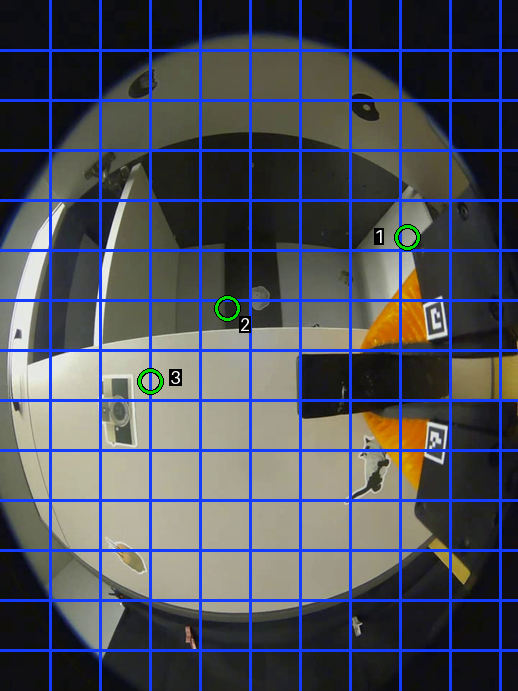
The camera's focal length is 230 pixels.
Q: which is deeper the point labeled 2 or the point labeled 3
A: The point labeled 2
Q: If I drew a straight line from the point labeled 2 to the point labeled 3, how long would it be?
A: Roughly 0.32 m
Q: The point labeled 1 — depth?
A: Roughly 0.27 m
